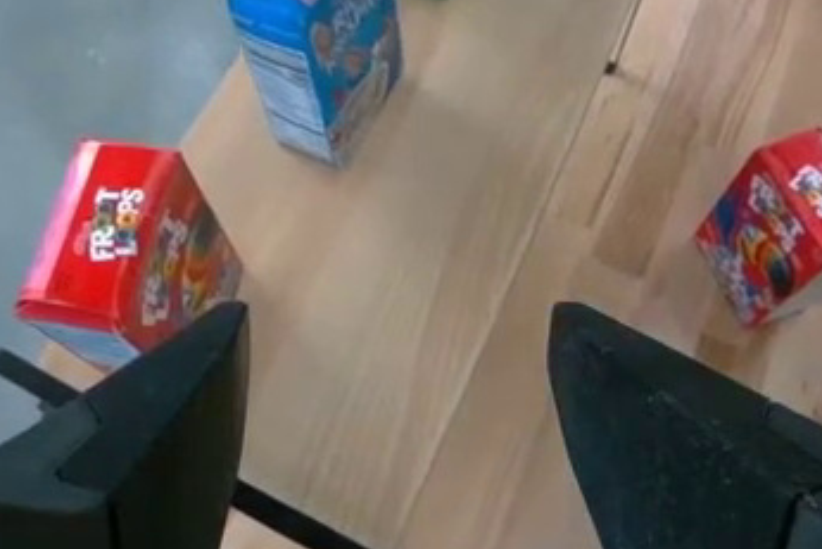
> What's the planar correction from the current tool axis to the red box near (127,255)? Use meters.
Left by 0.085 meters and down by 0.053 meters
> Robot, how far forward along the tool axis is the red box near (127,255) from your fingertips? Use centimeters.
15.0 centimeters
